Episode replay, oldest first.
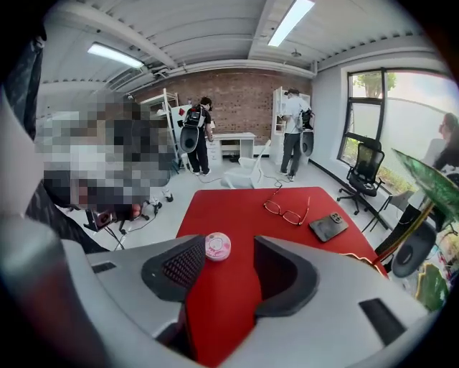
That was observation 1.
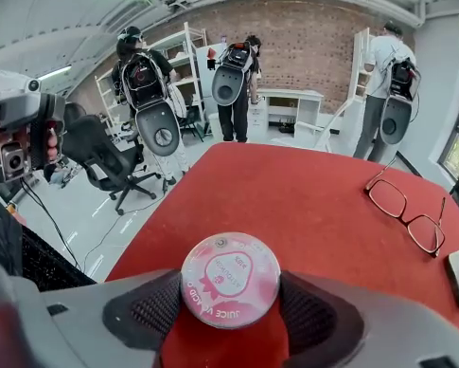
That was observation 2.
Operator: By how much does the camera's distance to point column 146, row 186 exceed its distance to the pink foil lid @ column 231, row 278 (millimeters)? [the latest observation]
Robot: Behind the pink foil lid @ column 231, row 278, at a greater camera distance, sits point column 146, row 186, by 1549 mm.
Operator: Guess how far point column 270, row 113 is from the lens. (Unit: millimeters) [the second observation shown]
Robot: Relative to the camera, point column 270, row 113 sits at a depth of 2610 mm.
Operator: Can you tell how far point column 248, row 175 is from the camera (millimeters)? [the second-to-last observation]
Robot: The photo places point column 248, row 175 at a depth of 1157 mm.
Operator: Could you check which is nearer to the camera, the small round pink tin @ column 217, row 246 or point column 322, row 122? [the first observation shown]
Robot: Of the small round pink tin @ column 217, row 246 and point column 322, row 122, the shallower in depth is the small round pink tin @ column 217, row 246.
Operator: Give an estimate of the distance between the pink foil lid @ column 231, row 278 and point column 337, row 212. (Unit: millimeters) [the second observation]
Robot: The actual distance between the pink foil lid @ column 231, row 278 and point column 337, row 212 is close to 145 mm.
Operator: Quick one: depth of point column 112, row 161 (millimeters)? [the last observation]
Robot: Point column 112, row 161 lies at roughly 1038 mm from the camera.
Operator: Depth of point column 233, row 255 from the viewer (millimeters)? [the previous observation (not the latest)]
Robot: Seen from the camera, point column 233, row 255 lies at a depth of 232 mm.
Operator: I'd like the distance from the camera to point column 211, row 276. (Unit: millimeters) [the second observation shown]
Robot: The estimated depth of point column 211, row 276 from the camera is 73 mm.
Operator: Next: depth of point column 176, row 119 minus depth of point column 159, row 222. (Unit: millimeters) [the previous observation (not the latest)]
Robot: Seen from the camera, point column 176, row 119 lies further off than point column 159, row 222 by about 997 mm.
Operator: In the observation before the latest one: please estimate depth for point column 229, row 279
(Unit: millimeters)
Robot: The depth of point column 229, row 279 is 184 mm.
